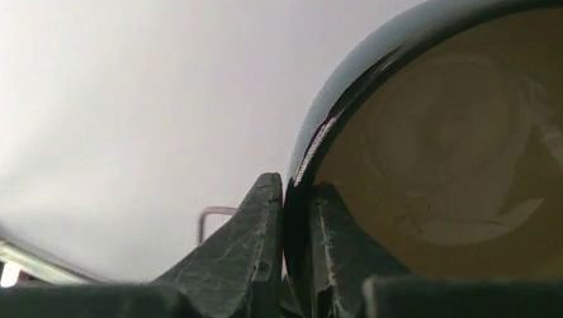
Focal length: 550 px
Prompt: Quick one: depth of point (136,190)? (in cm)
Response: About 89.2 cm from the camera.

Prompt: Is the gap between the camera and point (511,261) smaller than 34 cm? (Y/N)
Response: Y

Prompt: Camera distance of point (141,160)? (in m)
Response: 0.870 m, roughly.

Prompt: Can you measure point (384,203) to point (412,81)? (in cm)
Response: About 4.3 cm, straight-line.

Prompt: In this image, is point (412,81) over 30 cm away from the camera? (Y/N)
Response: N

